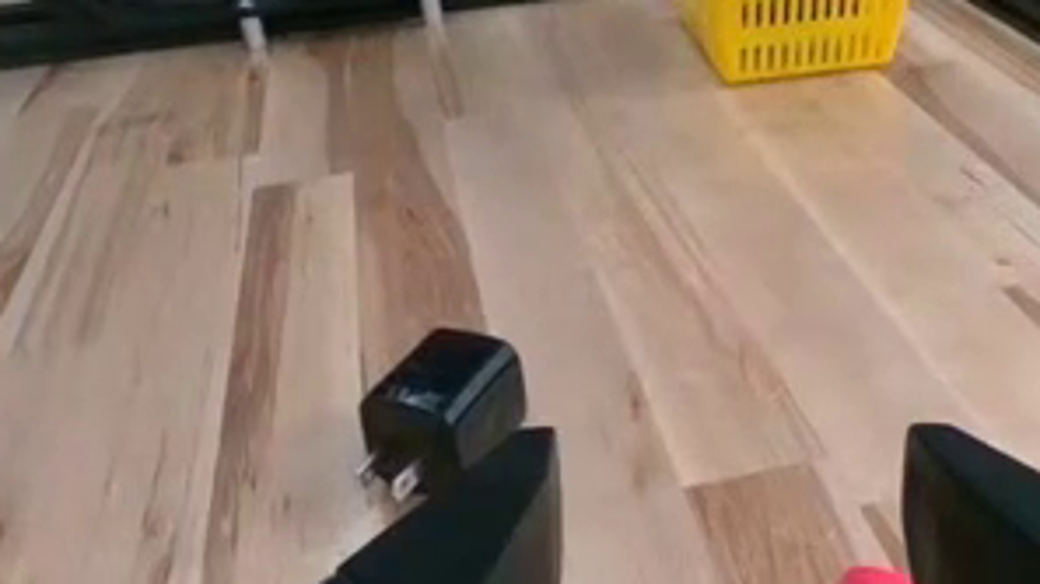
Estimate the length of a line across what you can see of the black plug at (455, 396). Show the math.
Physical size ~ 5.6 cm
Edge pixels: (362, 480), (508, 350)
Size in the image = sqrt((508 - 362)**2 + (480 - 350)**2) = 195 px
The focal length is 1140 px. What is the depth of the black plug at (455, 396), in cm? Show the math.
Distance from the camera = focal length * physical size / size in the image = 1140 * 5.6 / 195 = 32.7 cm
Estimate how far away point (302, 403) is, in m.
0.37
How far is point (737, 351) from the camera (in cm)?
38.4
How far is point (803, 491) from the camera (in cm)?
32.0
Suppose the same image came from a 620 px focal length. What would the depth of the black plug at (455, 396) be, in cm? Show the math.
Distance from the camera = focal length * physical size / size in the image = 620 * 5.6 / 195 = 17.8 cm
